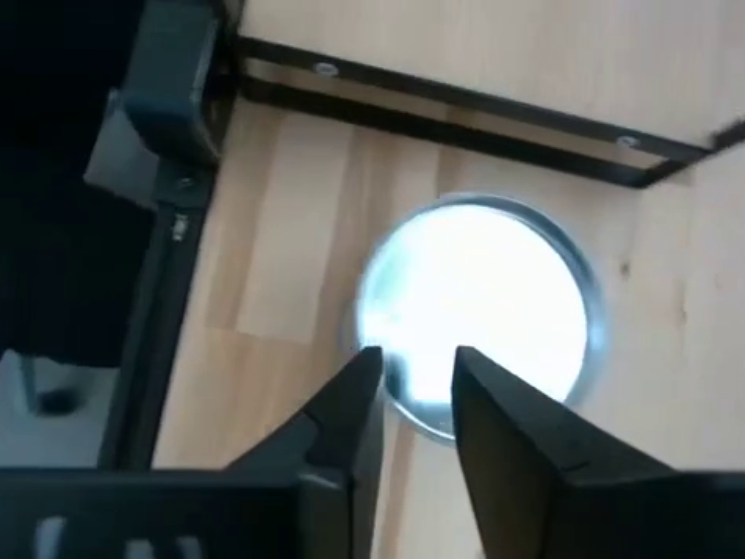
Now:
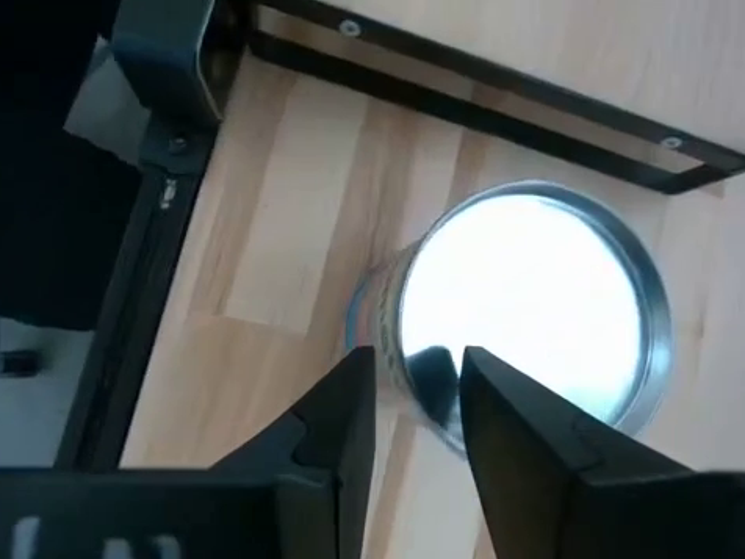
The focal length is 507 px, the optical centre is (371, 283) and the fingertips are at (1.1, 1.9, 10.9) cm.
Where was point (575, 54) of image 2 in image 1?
[531, 71]
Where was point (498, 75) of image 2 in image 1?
[464, 98]
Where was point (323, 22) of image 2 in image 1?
[303, 66]
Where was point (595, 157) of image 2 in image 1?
[565, 160]
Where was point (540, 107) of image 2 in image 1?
[508, 121]
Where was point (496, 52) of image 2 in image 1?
[457, 77]
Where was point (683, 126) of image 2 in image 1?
[637, 125]
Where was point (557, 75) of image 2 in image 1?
[517, 92]
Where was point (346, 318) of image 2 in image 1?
[347, 328]
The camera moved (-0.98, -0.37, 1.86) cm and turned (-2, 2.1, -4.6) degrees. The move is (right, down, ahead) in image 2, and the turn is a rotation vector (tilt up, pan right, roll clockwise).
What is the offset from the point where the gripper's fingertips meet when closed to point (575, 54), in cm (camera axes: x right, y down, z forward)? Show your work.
In image 1: (531, 71)
Lens distortion: small
Corrected for the turn = (531, 71) rotated by (2, -2.1, 4.6) degrees = (530, 65)
Disparity in x = 530 - 575 = -45 px
Pixels from centre = 530 - 371 = 159 px
Depth = (focal length * move right - pixels from centre * move ahead) / disparity = (507 * (-0.98) - 159 * 1.86) / (-45) = (-496.86 - 295.74) / (-45) = -792.6 / (-45) = 17.6 cm
Right of the camera = (x - centre x) * depth / focal length = (575 - 371) * 17.6 / 507 = 7.1 cm
Down from the camera = (y - centre y) * depth / focal length = (54 - 283) * 17.6 / 507 = -7.9 cm
Offset = (right, down, depth) - fingertips = (7.1, -7.9, 17.6) - (1.1, 1.9, 10.9) = (6.0, -9.8, 6.7) cm
If I closed now, would that point be between the fingertips? no
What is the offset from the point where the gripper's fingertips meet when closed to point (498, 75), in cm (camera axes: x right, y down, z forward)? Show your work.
In image 1: (464, 98)
Lens distortion: small
Corrected for the turn = (464, 98) rotated by (2, -2.1, 4.6) degrees = (461, 86)
Disparity in x = 461 - 498 = -37 px
Pixels from centre = 461 - 371 = 90 px
Depth = (focal length * move right - pixels from centre * move ahead) / disparity = (507 * (-0.98) - 90 * 1.86) / (-37) = (-496.86 - 167.4) / (-37) = -664.26 / (-37) = 18.0 cm
Right of the camera = (x - centre x) * depth / focal length = (498 - 371) * 18.0 / 507 = 4.5 cm
Down from the camera = (y - centre y) * depth / focal length = (75 - 283) * 18.0 / 507 = -7.4 cm
Offset = (right, down, depth) - fingertips = (4.5, -7.4, 18.0) - (1.1, 1.9, 10.9) = (3.4, -9.3, 7.1) cm
If I closed now, would that point be between the fingertips? no
